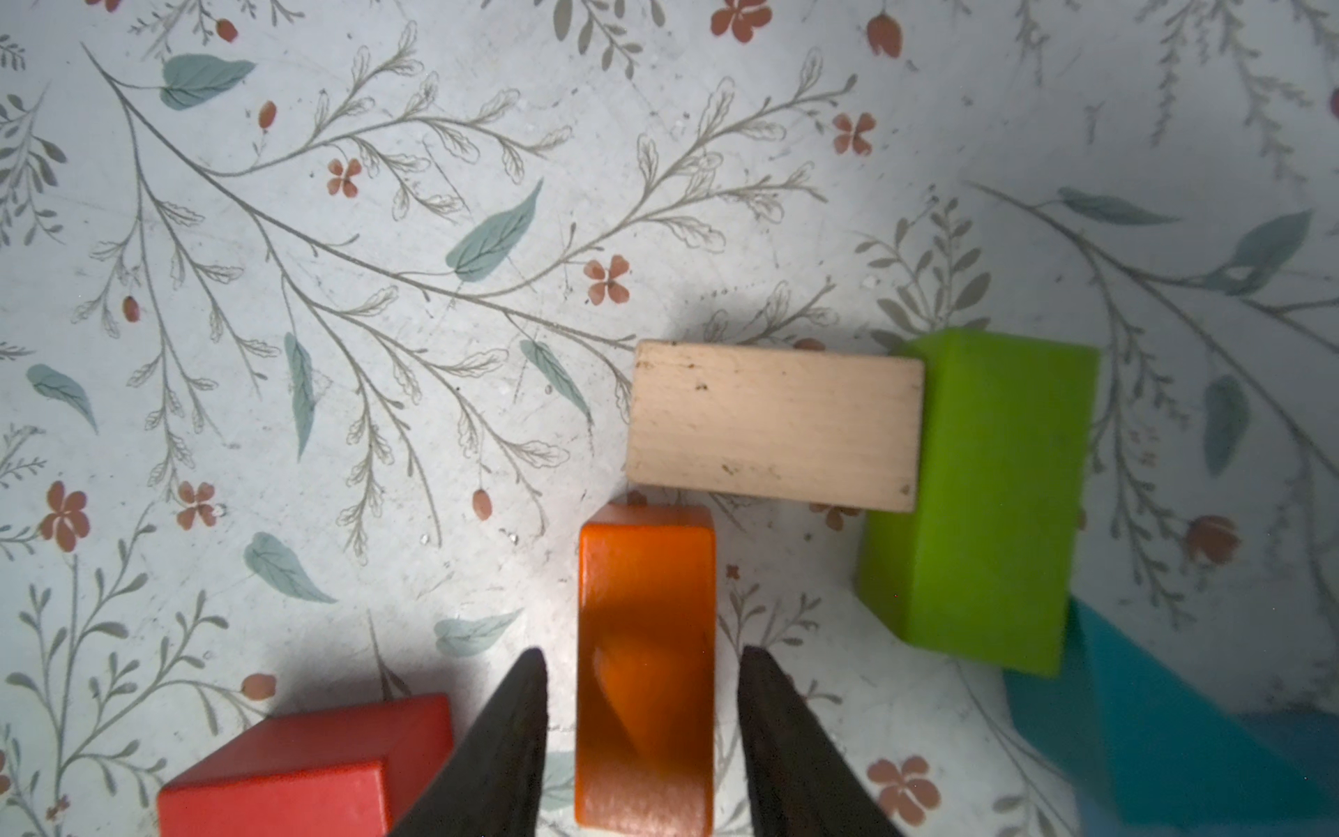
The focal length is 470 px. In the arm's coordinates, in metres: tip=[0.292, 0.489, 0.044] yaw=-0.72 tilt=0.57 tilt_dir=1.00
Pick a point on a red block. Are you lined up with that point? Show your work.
Red block: at (312, 769)
Where the gripper would land: (652, 674)
Gap right in the image ≈ -0.077 m
Gap up in the image ≈ -0.024 m
Image right, in the arm's axes = (cos(yaw), sin(yaw)) = (cos(-0.72), sin(-0.72)) = (0.752, -0.659)
Image up, in the arm's axes = (-sin(yaw), cos(yaw)) = (0.659, 0.752)
Move = gap right × image right + gap up × image up = -0.077 × (0.752, -0.659) + (-0.024) × (0.659, 0.752) = (-0.074, 0.033) m
New position = tip + move = (0.292, 0.489) + (-0.074, 0.033) = (0.218, 0.522) m
Distance to move = √((-0.074)² + 0.033²) = 0.081 m
Lined up (within 0.02 m)? 0.081 ≥ 0.02, so no
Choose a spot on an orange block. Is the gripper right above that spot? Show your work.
Orange block: at (645, 572)
Where the gripper would land: (652, 674)
Gap right in the image ≈ -0.002 m
Gap up in the image ≈ 0.019 m
Image right, in the arm's axes = (cos(yaw), sin(yaw)) = (cos(-0.72), sin(-0.72)) = (0.752, -0.659)
Image up, in the arm's axes = (-sin(yaw), cos(yaw)) = (0.659, 0.752)
Move = gap right × image right + gap up × image up = -0.002 × (0.752, -0.659) + 0.019 × (0.659, 0.752) = (0.011, 0.016) m
New position = tip + move = (0.292, 0.489) + (0.011, 0.016) = (0.303, 0.505) m
Distance to move = √(0.011² + 0.016²) = 0.019 m
Lined up (within 0.02 m)? 0.019 < 0.02, so yes
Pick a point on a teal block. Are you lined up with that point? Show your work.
Teal block: at (1160, 724)
Where the gripper would land: (652, 674)
Gap right in the image ≈ 0.095 m
Gap up in the image ≈ -0.003 m
Image right, in the arm's axes = (cos(yaw), sin(yaw)) = (cos(-0.72), sin(-0.72)) = (0.752, -0.659)
Image up, in the arm's axes = (-sin(yaw), cos(yaw)) = (0.659, 0.752)
Move = gap right × image right + gap up × image up = 0.095 × (0.752, -0.659) + (-0.003) × (0.659, 0.752) = (0.069, -0.065) m
New position = tip + move = (0.292, 0.489) + (0.069, -0.065) = (0.361, 0.424) m
Distance to move = √(0.069² + (-0.065)²) = 0.095 m
Lined up (within 0.02 m)? 0.095 ≥ 0.02, so no
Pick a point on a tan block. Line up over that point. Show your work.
Tan block: at (773, 423)
Where the gripper would land: (652, 674)
Gap right in the image ≈ 0.024 m
Gap up in the image ≈ 0.048 m
Image right, in the arm's axes = (cos(yaw), sin(yaw)) = (cos(-0.72), sin(-0.72)) = (0.752, -0.659)
Image up, in the arm's axes = (-sin(yaw), cos(yaw)) = (0.659, 0.752)
Move = gap right × image right + gap up × image up = 0.024 × (0.752, -0.659) + 0.048 × (0.659, 0.752) = (0.050, 0.020) m
New position = tip + move = (0.292, 0.489) + (0.050, 0.020) = (0.342, 0.509) m
Distance to move = √(0.050² + 0.020²) = 0.054 m
Lined up to begin with (within 0.02 m)? 0.054 ≥ 0.02, so no
